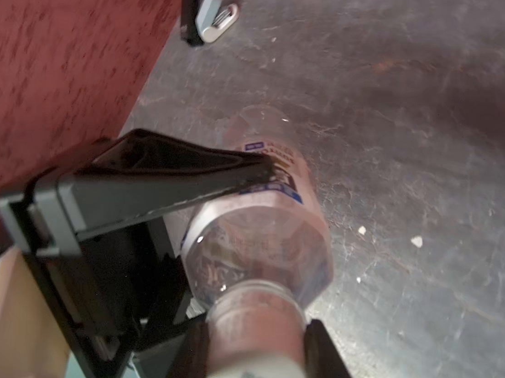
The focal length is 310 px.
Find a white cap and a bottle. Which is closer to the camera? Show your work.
White cap: at (256, 377), depth ≈ 8.0 cm
Bottle: at (256, 244), depth ≈ 11.4 cm
Comparison: 8.0 < 11.4
Answer: white cap
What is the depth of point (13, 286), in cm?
11.0
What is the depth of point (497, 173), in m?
0.25
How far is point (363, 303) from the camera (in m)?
0.29
